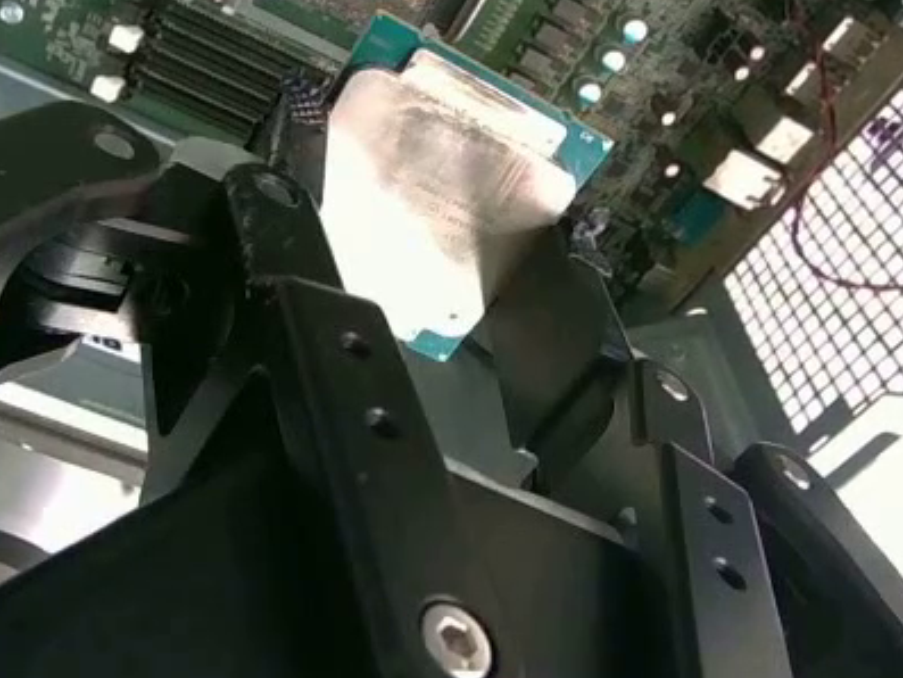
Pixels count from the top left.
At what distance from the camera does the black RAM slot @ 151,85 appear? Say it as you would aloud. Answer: thirteen inches
